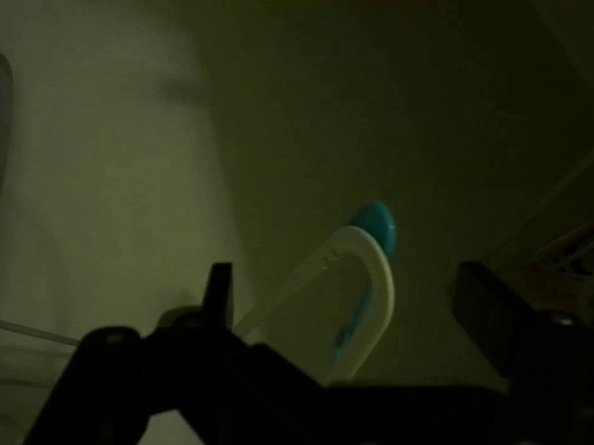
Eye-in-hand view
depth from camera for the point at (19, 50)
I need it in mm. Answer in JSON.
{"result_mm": 805}
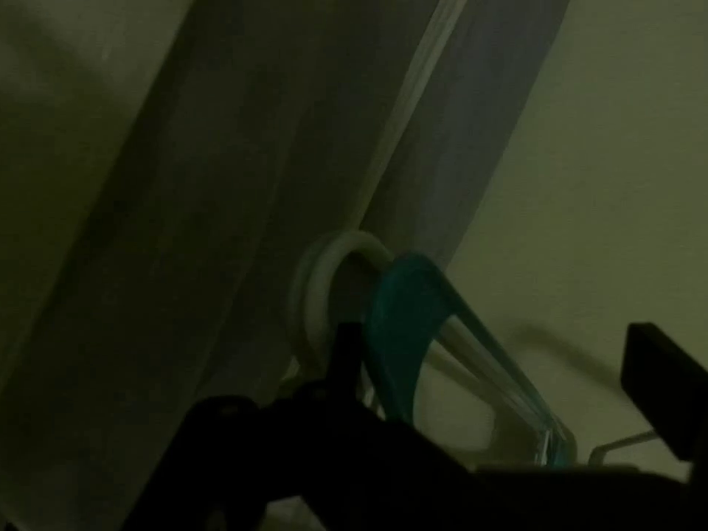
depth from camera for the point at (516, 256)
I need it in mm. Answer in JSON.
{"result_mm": 550}
